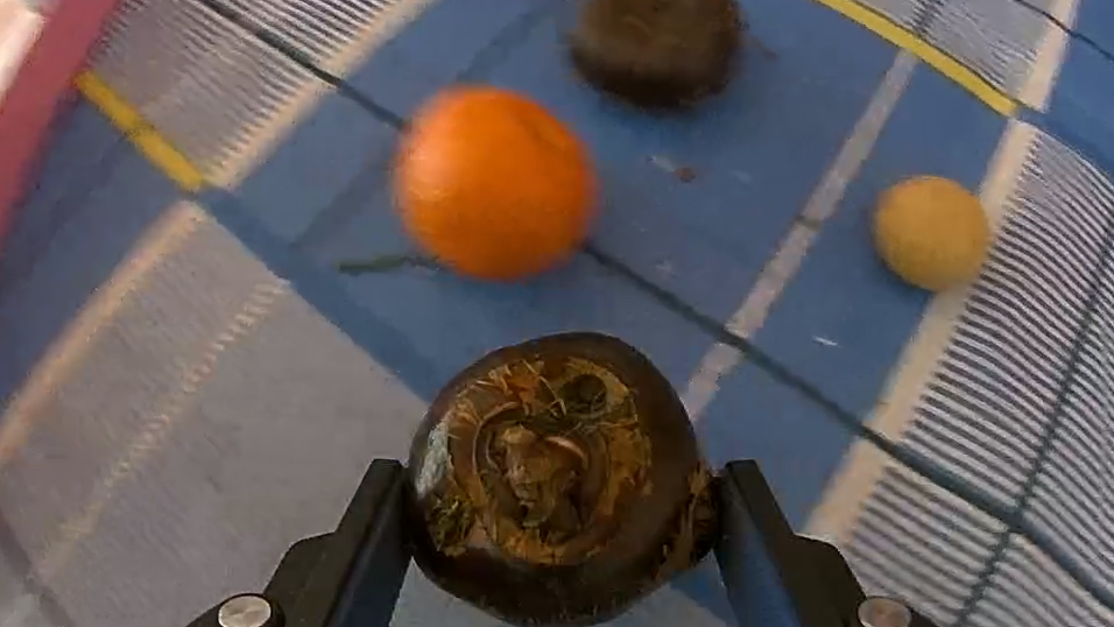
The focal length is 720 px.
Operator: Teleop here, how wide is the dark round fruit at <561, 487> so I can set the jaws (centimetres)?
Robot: 4.7 cm.
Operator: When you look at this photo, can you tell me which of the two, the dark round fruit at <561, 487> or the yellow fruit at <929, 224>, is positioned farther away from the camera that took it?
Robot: The yellow fruit.
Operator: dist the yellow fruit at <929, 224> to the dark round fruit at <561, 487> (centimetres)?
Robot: 10.2 cm.
